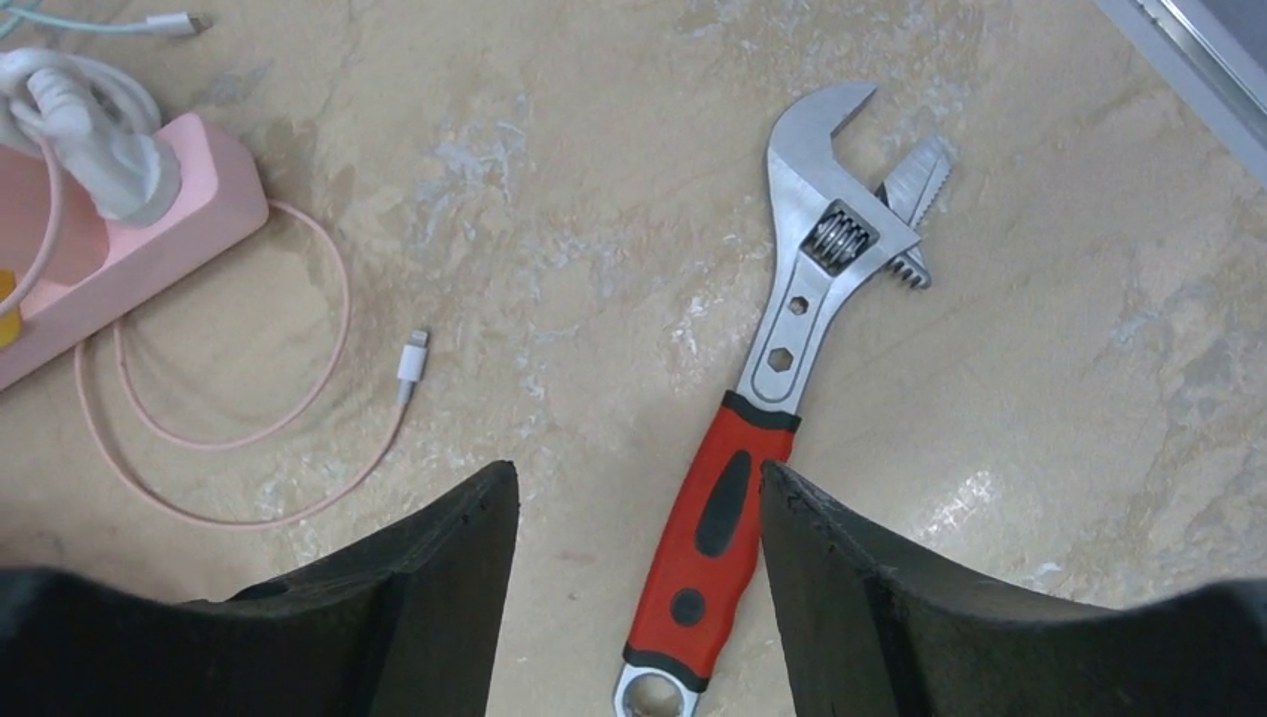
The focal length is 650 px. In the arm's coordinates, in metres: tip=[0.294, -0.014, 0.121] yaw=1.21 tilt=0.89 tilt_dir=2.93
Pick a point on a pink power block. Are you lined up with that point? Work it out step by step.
Pink power block: at (81, 298)
Where the gripper would land, going straight down: (687, 452)
Offset right in the image ≈ -0.232 m
Offset up in the image ≈ 0.059 m
Image right, in the arm's axes = (cos(yaw), sin(yaw)) = (cos(1.21), sin(1.21)) = (0.353, 0.936)
Image up, in the arm's axes = (-sin(yaw), cos(yaw)) = (-0.936, 0.353)
Move = offset right × image right + offset up × image up = -0.232 × (0.353, 0.936) + 0.059 × (-0.936, 0.353) = (-0.137, -0.196) m
Target = tip + move = (0.294, -0.014) + (-0.137, -0.196) = (0.157, -0.210) m
Length of the move = √((-0.137)² + (-0.196)²) = 0.239 m
Lined up (within 0.02 m)? 0.239 ≥ 0.02, so no
